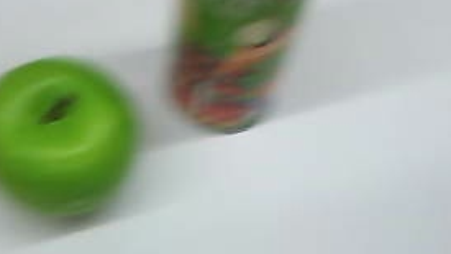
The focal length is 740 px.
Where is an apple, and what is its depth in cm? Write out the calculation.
Position in the image: (56, 122)
Endpoints: (0, 77), (113, 190)
Size in pixels = √((113 - 0)² + (190 - 77)²) = 160 px
Real size ≈ 7.7 cm
Distance from the camera = focal length × real size / size in pixels = 740 × 7.7 / 160 = 35.6 cm
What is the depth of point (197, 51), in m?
0.37
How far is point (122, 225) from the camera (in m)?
0.40
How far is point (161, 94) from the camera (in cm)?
44.2
